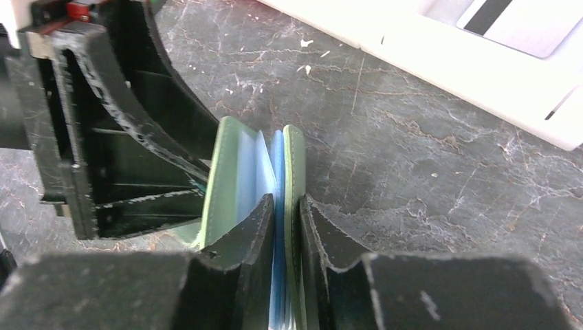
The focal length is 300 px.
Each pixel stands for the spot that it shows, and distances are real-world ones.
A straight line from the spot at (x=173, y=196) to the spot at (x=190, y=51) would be 19.8 centimetres long.
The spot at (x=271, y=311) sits 11.8 centimetres from the camera.
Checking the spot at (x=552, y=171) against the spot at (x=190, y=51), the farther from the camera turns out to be the spot at (x=190, y=51).
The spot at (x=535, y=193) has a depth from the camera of 15.0 centimetres.
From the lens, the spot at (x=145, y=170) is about 14.7 centimetres away.
